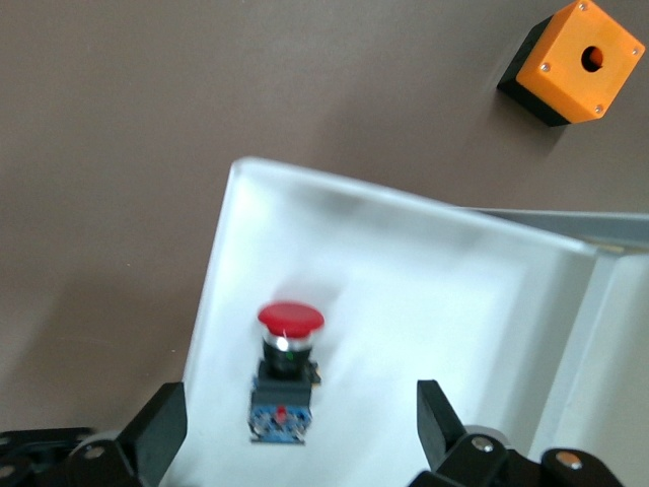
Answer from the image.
Measured from the camera, the red-capped button at column 287, row 319 is 245 millimeters away.
The overall length of the red-capped button at column 287, row 319 works out to 41 millimeters.
